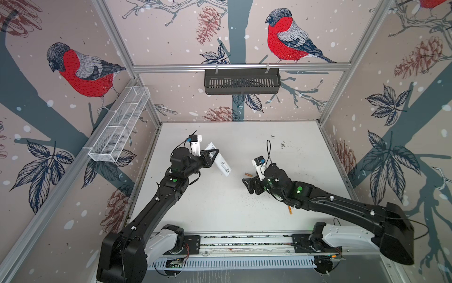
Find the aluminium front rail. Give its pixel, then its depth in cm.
(225, 245), 76.2 cm
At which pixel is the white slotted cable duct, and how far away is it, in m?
(311, 263), 0.704 m
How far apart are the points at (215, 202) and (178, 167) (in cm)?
37.8
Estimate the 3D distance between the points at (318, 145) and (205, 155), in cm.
78.8
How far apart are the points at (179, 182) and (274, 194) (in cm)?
34.6
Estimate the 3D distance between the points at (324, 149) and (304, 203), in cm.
67.2
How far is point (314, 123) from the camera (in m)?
1.244
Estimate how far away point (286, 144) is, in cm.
111.1
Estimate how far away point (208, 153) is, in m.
0.721
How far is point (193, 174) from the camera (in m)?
0.688
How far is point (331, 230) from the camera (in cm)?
61.5
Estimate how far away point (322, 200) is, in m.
0.514
